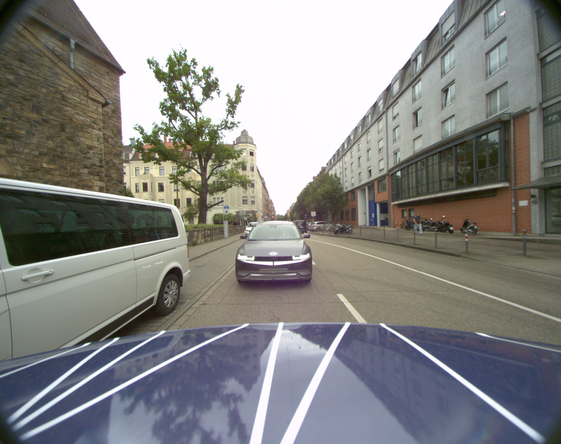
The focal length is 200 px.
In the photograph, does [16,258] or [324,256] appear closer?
[16,258]

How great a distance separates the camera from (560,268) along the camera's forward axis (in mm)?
6032

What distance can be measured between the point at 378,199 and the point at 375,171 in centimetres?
418

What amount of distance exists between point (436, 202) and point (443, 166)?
4076 mm

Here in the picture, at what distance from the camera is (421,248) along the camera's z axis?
11.0 m

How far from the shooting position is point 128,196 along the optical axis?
614 inches

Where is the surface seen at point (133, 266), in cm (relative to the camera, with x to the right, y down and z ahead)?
(-195, 56, 259)

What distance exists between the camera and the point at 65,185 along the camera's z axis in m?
7.37

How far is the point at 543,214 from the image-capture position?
10910mm

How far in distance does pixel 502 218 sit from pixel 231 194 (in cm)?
3991

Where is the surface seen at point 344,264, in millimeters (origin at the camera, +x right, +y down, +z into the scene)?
(2430, 1563, 7585)

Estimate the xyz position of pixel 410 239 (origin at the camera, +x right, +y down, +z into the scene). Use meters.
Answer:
(9.54, 1.12, 14.63)

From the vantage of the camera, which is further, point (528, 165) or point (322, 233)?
point (322, 233)

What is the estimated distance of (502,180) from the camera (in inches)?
595

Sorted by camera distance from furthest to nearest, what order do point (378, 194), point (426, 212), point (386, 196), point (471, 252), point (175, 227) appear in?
point (378, 194) → point (386, 196) → point (426, 212) → point (471, 252) → point (175, 227)

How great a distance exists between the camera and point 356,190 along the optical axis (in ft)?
120

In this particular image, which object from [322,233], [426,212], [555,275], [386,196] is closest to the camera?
[555,275]

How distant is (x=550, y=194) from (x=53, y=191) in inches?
922

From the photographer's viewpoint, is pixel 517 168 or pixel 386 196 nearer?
pixel 517 168

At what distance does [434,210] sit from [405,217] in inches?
187

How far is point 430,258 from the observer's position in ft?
28.7

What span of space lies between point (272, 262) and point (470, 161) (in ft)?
73.6

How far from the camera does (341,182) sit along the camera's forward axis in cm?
4524
